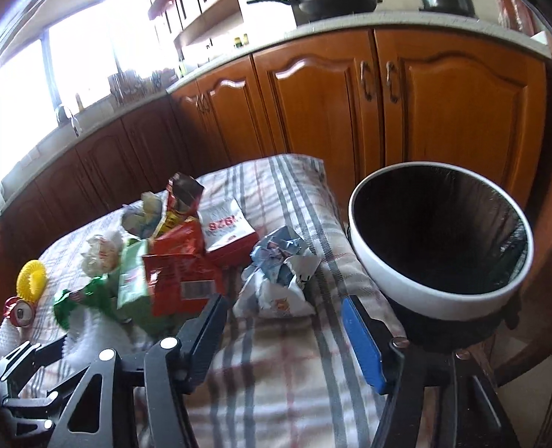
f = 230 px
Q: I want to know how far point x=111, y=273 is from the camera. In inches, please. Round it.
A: 8
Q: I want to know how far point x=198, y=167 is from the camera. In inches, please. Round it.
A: 60
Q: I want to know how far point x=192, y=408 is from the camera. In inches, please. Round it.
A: 4
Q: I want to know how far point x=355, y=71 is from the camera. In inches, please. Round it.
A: 19
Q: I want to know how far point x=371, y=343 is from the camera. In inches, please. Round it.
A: 3
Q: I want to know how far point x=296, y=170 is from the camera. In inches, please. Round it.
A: 13
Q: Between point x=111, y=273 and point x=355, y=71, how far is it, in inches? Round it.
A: 26
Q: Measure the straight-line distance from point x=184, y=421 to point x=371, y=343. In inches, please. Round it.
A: 3
